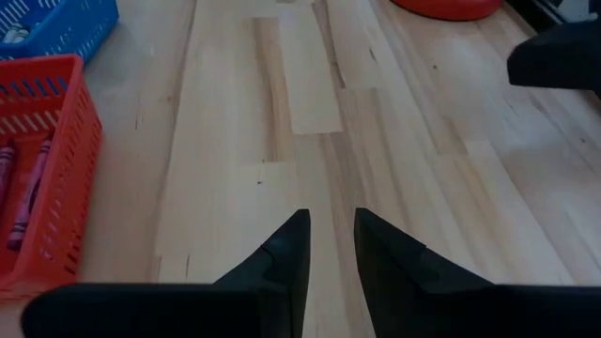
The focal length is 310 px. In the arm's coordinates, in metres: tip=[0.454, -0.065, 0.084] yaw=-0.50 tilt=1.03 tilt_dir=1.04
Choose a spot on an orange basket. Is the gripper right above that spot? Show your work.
Orange basket: at (47, 106)
Where the gripper would land: (315, 293)
Offset right in the picture ≈ -0.191 m
Offset up in the picture ≈ 0.116 m
Picture right, in the arm's axes = (cos(yaw), sin(yaw)) = (cos(-0.50), sin(-0.50)) = (0.878, -0.479)
Picture up, in the arm's axes = (-sin(yaw), cos(yaw)) = (0.479, 0.878)
Move = offset right · picture right + offset up · picture up = -0.191 · (0.878, -0.479) + 0.116 · (0.479, 0.878) = (-0.112, 0.193) m
Target = tip + move = (0.454, -0.065) + (-0.112, 0.193) = (0.342, 0.128) m
Distance to move = √((-0.112)² + 0.193²) = 0.223 m
Lined up (within 0.02 m)? 0.223 ≥ 0.02, so no
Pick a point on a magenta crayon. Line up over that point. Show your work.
Magenta crayon: at (20, 221)
Where the gripper would land: (315, 293)
Offset right in the picture ≈ -0.178 m
Offset up in the picture ≈ 0.036 m
Picture right, in the arm's axes = (cos(yaw), sin(yaw)) = (cos(-0.50), sin(-0.50)) = (0.878, -0.479)
Picture up, in the arm's axes = (-sin(yaw), cos(yaw)) = (0.479, 0.878)
Move = offset right · picture right + offset up · picture up = -0.178 · (0.878, -0.479) + 0.036 · (0.479, 0.878) = (-0.139, 0.117) m
Target = tip + move = (0.454, -0.065) + (-0.139, 0.117) = (0.315, 0.052) m
Distance to move = √((-0.139)² + 0.117²) = 0.182 m
Lined up before moving (within 0.02 m)? 0.182 ≥ 0.02, so no
